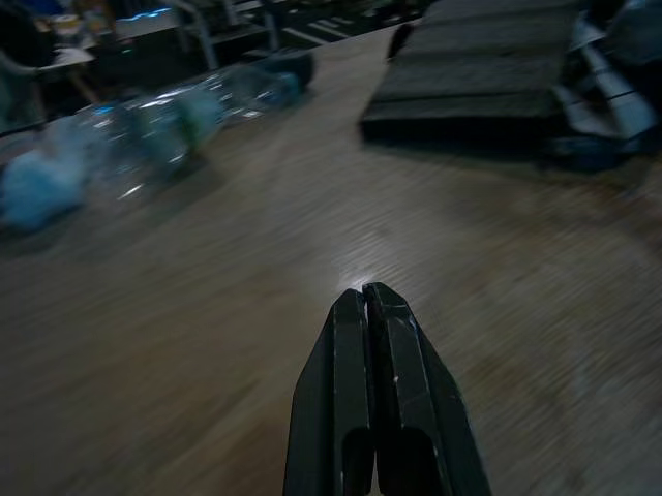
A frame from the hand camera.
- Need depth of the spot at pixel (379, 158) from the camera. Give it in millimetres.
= 312
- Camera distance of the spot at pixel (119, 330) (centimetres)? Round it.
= 21
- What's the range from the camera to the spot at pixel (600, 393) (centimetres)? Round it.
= 16
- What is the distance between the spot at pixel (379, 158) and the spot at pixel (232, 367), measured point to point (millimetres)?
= 190
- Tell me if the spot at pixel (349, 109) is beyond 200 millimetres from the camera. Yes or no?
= Yes
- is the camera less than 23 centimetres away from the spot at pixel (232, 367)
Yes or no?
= Yes
